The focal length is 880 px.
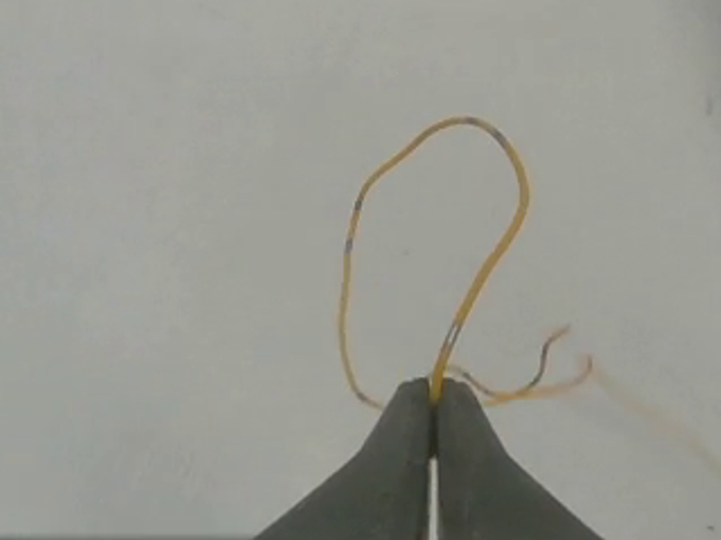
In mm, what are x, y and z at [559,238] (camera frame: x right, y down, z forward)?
(110, -17, 481)

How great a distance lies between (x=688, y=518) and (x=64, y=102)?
414 millimetres

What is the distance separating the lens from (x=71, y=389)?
1.535 ft

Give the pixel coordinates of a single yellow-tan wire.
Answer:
(459,125)

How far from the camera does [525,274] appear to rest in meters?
0.475

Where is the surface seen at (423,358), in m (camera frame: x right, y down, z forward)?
(0.034, 0.047, 0.463)

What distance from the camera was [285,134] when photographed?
1.683 ft

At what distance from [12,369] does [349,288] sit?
18.0 cm

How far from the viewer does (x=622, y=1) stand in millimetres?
533

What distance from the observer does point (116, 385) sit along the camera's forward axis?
46.7 centimetres

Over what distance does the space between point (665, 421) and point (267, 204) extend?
244 millimetres

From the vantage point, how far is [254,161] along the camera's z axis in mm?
508

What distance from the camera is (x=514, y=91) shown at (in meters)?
0.515

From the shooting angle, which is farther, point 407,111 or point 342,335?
point 407,111

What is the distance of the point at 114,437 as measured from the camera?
45.8 centimetres

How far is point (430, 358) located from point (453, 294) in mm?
37

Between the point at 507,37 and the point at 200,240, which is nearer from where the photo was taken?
the point at 200,240

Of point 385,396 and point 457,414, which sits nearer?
point 457,414
